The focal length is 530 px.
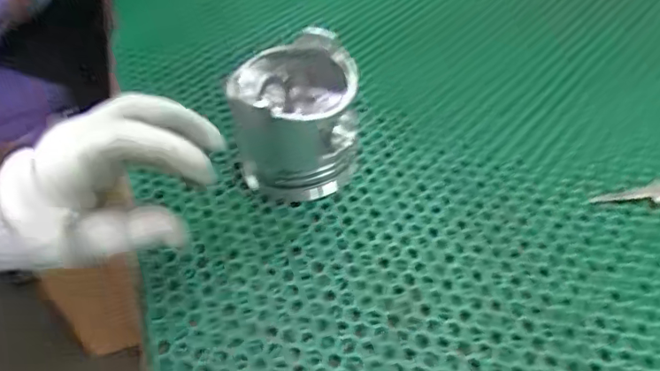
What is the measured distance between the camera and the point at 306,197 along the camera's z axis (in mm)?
387

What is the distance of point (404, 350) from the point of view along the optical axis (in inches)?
12.15

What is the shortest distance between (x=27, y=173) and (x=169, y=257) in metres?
0.112

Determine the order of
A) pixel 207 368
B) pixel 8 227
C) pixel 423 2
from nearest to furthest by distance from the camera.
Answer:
pixel 8 227
pixel 207 368
pixel 423 2

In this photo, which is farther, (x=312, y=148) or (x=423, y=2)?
(x=423, y=2)

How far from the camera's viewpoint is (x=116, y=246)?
0.283m

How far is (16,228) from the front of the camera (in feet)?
0.888

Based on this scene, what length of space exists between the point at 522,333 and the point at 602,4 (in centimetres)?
56.8

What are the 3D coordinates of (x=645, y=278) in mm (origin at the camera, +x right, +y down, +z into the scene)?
(201, 59, 335)

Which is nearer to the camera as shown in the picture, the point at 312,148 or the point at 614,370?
the point at 614,370

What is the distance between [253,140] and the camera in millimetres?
349

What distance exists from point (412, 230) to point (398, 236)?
1.2 cm

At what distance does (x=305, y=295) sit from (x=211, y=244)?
0.077 m

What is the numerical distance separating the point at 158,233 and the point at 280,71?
16.4 cm

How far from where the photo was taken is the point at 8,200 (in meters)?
0.265

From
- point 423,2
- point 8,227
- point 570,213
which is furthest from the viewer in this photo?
point 423,2

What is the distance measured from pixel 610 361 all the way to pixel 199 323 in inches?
9.51

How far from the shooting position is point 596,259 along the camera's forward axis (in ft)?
1.133

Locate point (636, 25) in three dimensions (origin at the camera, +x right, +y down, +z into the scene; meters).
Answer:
(0.384, -0.201, 0.660)

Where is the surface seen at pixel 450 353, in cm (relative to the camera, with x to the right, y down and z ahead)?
(7.0, 9.7, 30.5)

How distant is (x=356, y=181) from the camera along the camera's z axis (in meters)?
0.397

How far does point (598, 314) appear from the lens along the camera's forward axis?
320 millimetres

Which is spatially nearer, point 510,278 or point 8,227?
point 8,227
